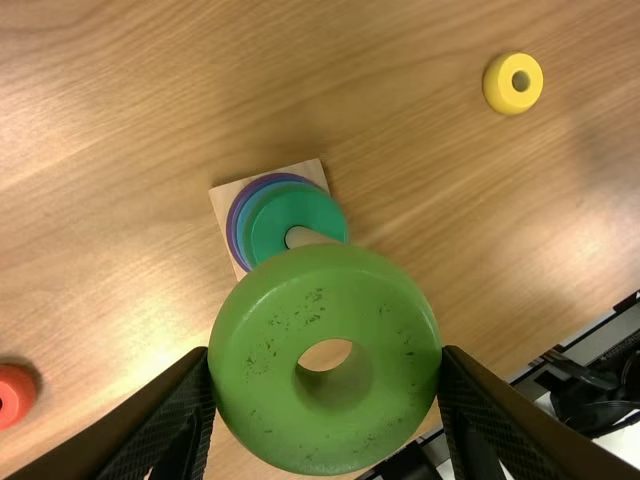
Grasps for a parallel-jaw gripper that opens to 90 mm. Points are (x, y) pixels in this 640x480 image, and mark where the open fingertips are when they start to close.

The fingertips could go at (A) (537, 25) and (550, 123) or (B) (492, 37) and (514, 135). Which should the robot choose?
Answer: B

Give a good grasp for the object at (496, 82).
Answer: [[494, 45], [517, 126]]

